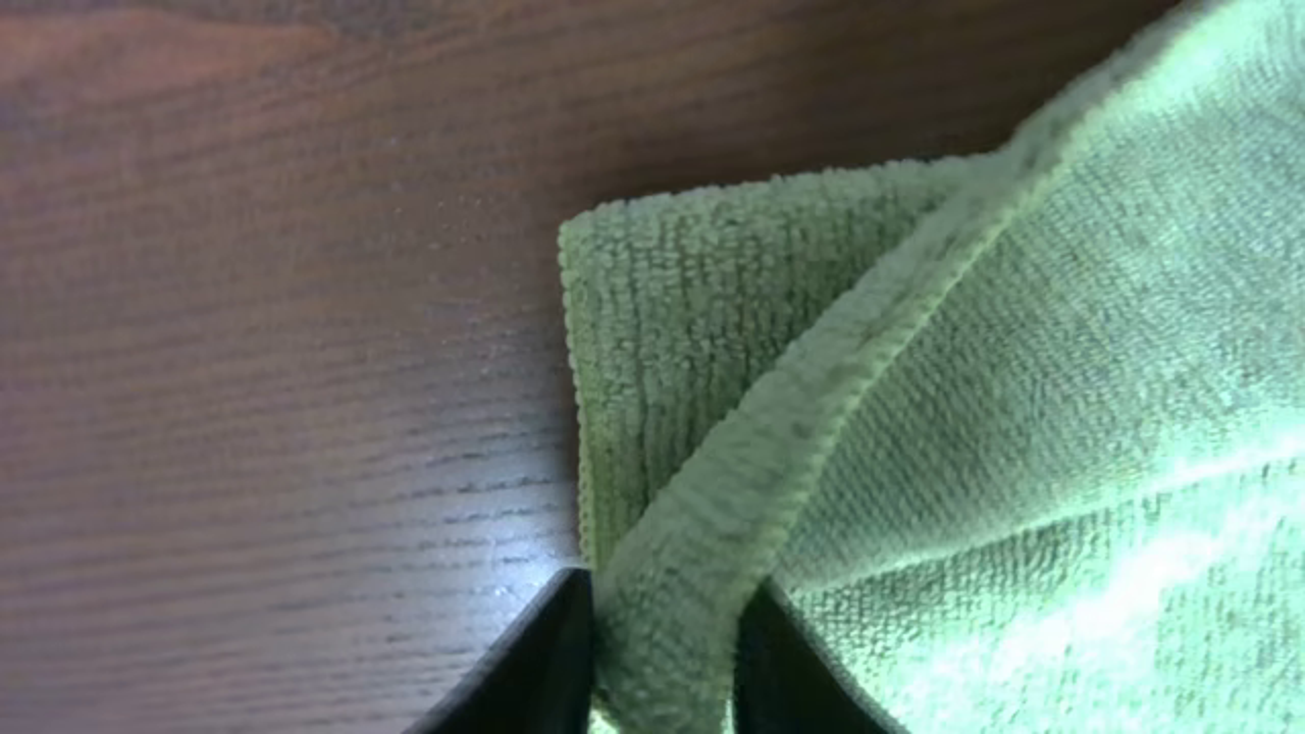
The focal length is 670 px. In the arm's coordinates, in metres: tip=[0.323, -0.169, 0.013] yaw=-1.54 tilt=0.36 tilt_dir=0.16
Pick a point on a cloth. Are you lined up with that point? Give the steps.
Cloth: at (941, 368)
Spot straight below the gripper: (650, 602)
Gap right in the image ≈ 0.043 m
Gap up in the image ≈ 0.034 m
Image right, in the arm's axes = (cos(yaw), sin(yaw)) = (cos(-1.54), sin(-1.54)) = (0.031, -1.000)
Image up, in the arm's axes = (-sin(yaw), cos(yaw)) = (1.000, 0.031)
Move = gap right × image right + gap up × image up = 0.043 × (0.031, -1.000) + 0.034 × (1.000, 0.031) = (0.035, -0.042) m
New position = tip + move = (0.323, -0.169) + (0.035, -0.042) = (0.358, -0.211) m
Distance to move = √(0.035² + (-0.042)²) = 0.055 m
Lined up (within 0.02 m)? 0.055 ≥ 0.02, so no
